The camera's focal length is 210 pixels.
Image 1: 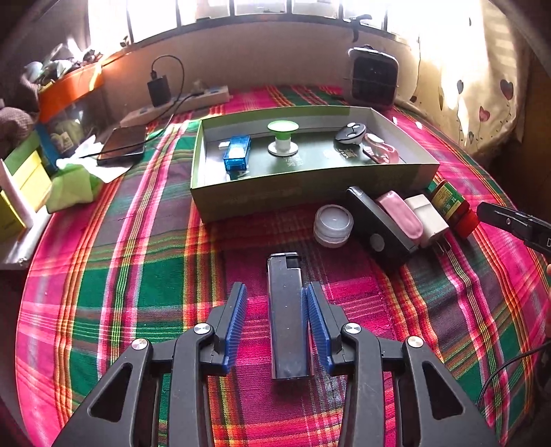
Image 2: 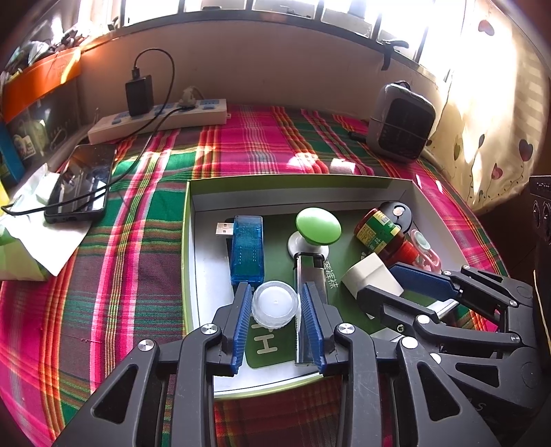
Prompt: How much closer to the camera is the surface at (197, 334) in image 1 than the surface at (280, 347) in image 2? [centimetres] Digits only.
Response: 4.5

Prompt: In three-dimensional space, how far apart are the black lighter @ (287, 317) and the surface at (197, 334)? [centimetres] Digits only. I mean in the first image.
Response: 4.7

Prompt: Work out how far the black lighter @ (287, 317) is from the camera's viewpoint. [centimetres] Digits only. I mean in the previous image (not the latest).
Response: 10.2

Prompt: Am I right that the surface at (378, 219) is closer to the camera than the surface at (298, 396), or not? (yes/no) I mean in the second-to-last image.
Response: no

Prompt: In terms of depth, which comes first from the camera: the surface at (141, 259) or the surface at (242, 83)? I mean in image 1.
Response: surface at (141, 259)

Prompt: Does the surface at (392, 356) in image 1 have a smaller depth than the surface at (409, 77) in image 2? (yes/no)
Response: yes

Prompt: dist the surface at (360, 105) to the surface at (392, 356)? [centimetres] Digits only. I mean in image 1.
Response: 44.5

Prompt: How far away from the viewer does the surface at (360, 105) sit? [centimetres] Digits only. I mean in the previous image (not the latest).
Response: 35.2

